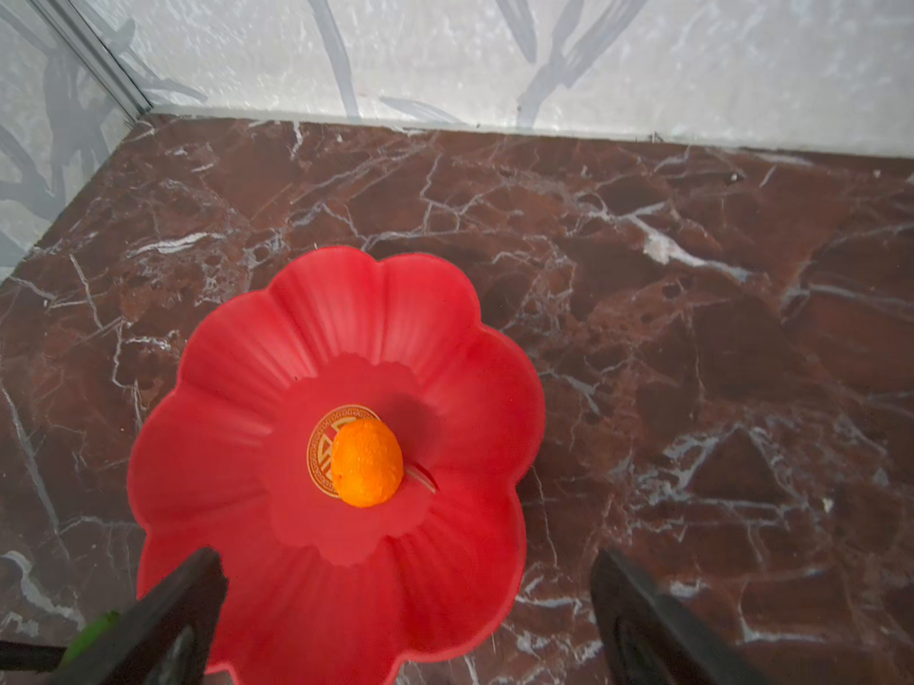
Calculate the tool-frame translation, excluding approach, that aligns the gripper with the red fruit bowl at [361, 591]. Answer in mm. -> It's 21mm left and 127mm down in the gripper's frame.
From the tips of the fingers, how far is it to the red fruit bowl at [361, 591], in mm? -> Around 149mm, I'd say.
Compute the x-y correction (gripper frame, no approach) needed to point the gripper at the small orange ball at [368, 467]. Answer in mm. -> Shift 17mm left and 70mm down.
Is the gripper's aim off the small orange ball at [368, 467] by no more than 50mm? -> No
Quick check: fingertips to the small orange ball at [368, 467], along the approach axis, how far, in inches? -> 4.2in forward.
